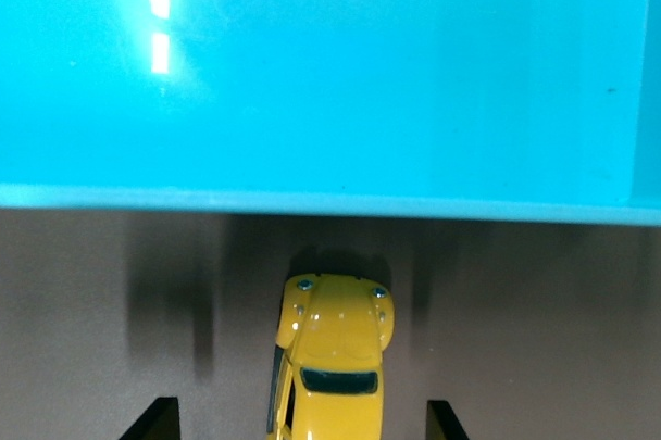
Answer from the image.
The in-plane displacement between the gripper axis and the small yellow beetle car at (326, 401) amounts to 0.8 cm to the right and 0.4 cm up.
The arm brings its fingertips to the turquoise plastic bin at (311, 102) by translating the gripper 0.1 cm to the right, 12.4 cm up and 3.4 cm forward.
